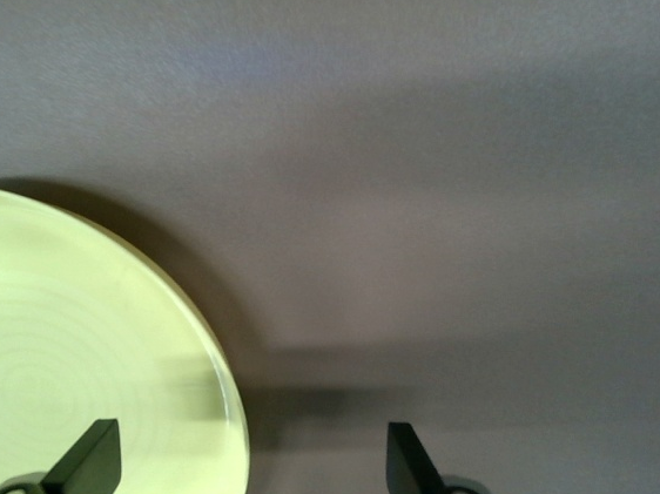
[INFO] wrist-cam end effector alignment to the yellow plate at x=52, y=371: 3.2 inches left, then 0.7 inches up
